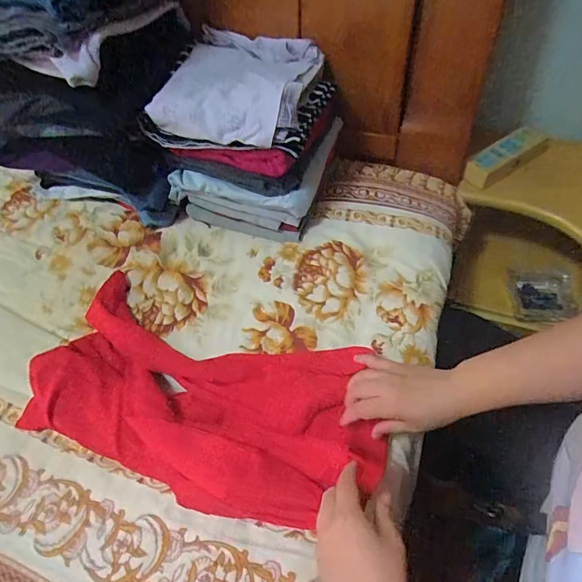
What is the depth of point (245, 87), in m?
0.603
